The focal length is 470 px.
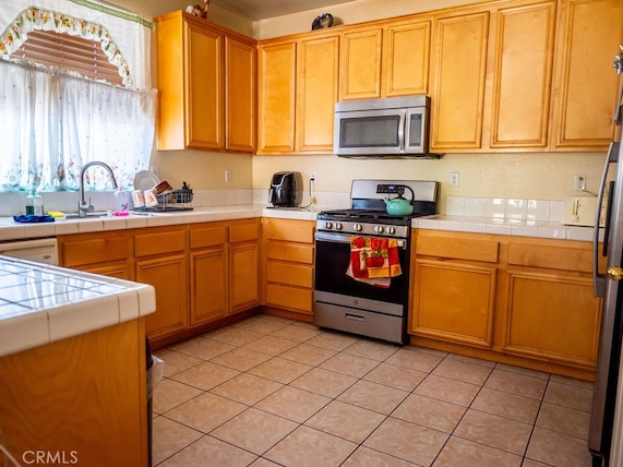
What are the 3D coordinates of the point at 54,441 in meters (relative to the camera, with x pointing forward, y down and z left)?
(0.87, 0.38, 0.47)

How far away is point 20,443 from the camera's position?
808 millimetres

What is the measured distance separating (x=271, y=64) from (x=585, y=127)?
250cm

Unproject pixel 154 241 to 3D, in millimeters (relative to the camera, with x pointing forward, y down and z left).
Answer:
(2991, 52, 992)

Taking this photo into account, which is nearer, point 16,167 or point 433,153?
point 16,167

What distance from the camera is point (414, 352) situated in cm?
318

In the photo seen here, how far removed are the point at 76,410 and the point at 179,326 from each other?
2.36 metres

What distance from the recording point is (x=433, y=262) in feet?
10.3

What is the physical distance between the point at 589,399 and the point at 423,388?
0.87 m

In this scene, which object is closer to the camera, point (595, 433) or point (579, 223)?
point (595, 433)

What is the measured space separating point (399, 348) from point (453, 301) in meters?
0.50

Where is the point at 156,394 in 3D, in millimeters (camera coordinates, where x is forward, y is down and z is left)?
(2483, 843, 812)

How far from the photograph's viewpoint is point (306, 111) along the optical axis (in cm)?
398

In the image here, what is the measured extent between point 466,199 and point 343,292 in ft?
3.80

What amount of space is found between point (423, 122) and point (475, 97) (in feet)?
1.22

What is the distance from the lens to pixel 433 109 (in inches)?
133

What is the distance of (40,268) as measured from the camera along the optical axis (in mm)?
1190

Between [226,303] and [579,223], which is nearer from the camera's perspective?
[579,223]

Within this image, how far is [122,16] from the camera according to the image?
10.9 feet

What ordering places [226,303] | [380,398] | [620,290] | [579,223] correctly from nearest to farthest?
[620,290] → [380,398] → [579,223] → [226,303]

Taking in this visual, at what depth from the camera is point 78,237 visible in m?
2.57

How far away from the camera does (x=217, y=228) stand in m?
3.46

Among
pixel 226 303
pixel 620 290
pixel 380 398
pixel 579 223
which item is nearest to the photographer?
pixel 620 290
